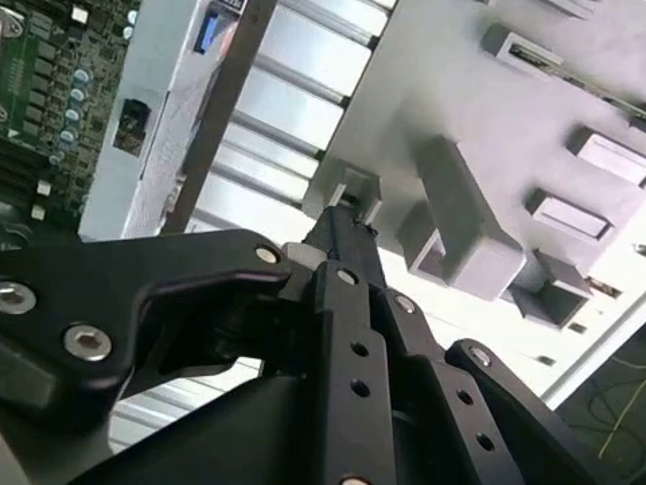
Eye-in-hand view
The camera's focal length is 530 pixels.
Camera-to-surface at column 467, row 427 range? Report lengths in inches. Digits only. 3.4
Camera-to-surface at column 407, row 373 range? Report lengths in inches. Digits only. 4.1
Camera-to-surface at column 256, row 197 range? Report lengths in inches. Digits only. 15.1
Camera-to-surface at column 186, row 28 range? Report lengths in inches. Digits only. 6.7
